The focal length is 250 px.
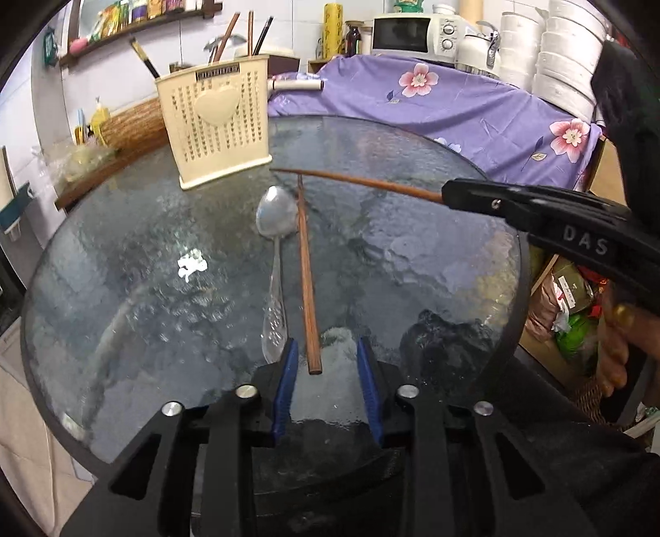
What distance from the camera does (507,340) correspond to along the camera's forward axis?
0.14m

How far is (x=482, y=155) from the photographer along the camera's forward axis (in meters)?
0.60

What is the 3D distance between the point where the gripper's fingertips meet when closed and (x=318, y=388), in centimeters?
2.4

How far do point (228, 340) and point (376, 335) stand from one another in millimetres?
89

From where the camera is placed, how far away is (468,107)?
1.885 ft

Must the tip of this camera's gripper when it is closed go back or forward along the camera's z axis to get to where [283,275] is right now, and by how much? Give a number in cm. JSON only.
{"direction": "forward", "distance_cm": 4.7}

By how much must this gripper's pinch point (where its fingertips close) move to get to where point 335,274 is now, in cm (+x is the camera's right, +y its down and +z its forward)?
(0.5, -3.8, 4.7)

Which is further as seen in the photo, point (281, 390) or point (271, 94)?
point (271, 94)

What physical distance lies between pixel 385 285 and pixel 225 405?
13.1cm

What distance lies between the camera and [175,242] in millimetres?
206

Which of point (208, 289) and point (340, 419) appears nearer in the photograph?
point (340, 419)

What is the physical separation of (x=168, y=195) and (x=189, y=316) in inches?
8.84

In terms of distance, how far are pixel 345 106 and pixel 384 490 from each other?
0.96 m

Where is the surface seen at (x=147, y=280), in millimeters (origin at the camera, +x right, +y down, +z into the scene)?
(-153, 1, 173)

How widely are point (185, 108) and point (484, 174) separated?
0.44m

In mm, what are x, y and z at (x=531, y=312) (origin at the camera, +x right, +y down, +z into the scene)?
(812, 135, 769)

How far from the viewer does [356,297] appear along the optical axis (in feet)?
0.54

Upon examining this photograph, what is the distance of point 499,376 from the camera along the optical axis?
0.400 feet

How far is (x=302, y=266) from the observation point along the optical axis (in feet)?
0.59

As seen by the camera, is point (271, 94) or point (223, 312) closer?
point (223, 312)

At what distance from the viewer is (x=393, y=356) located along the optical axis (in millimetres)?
135

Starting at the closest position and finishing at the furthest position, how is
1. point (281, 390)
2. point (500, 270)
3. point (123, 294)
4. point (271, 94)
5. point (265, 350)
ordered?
point (281, 390)
point (265, 350)
point (123, 294)
point (500, 270)
point (271, 94)

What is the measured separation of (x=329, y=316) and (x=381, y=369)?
0.07m

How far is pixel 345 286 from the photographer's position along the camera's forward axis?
0.17 m

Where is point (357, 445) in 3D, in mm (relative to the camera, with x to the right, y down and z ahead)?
(13, 79, 102)

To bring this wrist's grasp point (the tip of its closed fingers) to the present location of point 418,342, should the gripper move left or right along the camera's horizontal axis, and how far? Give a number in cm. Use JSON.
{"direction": "right", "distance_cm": 5.4}

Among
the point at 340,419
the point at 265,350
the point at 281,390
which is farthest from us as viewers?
the point at 265,350
